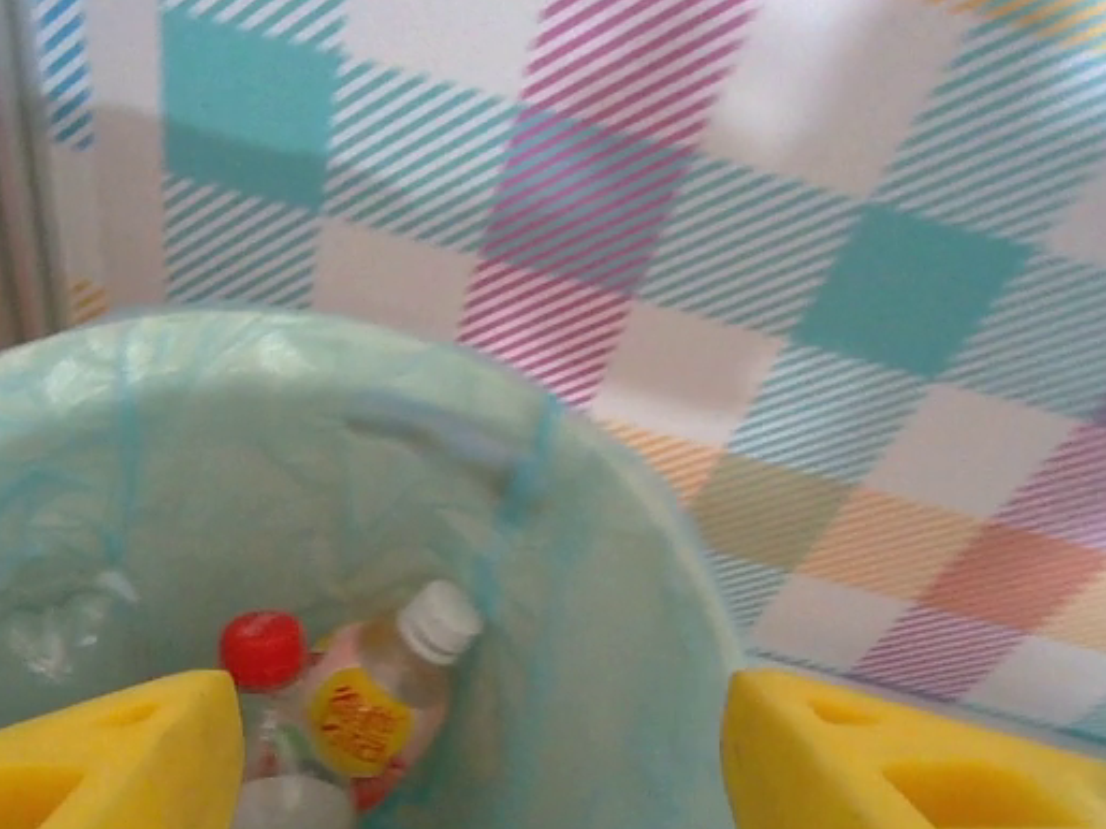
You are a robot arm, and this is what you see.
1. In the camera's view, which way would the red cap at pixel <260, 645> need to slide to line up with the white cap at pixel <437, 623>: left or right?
right
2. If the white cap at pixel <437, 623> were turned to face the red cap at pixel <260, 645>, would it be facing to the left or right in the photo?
left
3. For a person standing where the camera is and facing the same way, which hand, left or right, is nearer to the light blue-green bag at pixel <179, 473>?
left
